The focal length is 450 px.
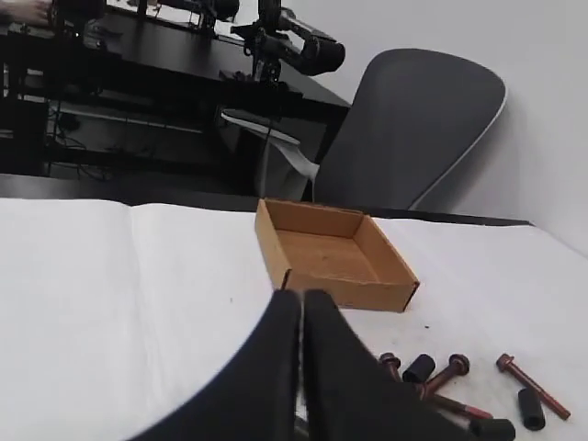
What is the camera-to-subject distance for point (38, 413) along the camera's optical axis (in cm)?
27.2

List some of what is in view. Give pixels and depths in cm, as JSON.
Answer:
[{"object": "black desk", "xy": [138, 64], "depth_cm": 123.0}]

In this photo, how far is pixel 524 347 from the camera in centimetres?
49.7

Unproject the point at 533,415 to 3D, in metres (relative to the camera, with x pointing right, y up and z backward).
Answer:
(0.199, -0.179, -0.382)

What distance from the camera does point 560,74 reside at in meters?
0.903

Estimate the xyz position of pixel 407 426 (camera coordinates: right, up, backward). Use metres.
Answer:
(0.015, -0.030, -0.062)

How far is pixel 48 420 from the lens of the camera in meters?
0.270

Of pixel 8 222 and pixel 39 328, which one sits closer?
pixel 39 328

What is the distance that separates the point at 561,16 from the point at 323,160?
68.5cm

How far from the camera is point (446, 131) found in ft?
3.346

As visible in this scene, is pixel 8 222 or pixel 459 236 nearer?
pixel 8 222

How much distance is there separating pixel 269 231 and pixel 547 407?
31.2cm

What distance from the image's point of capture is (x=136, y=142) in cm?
254.2

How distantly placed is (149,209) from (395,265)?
29.1cm

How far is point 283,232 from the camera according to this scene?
0.570m

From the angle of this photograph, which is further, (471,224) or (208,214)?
(471,224)

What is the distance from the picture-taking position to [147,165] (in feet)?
7.549

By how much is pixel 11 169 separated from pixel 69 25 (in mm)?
591
